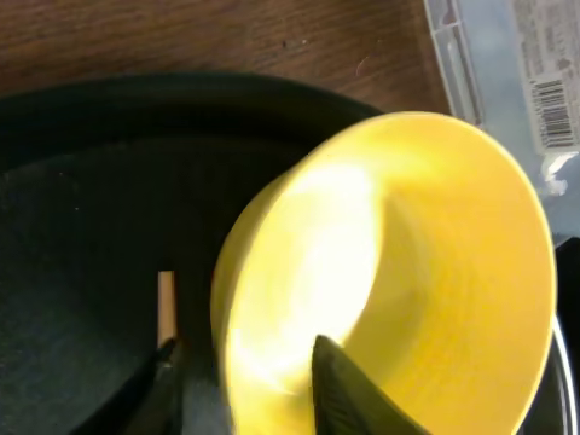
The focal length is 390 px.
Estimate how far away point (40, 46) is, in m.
0.116
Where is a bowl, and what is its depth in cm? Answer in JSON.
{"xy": [409, 253], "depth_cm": 15.3}
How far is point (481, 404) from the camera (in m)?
0.134
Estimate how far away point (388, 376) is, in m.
0.152
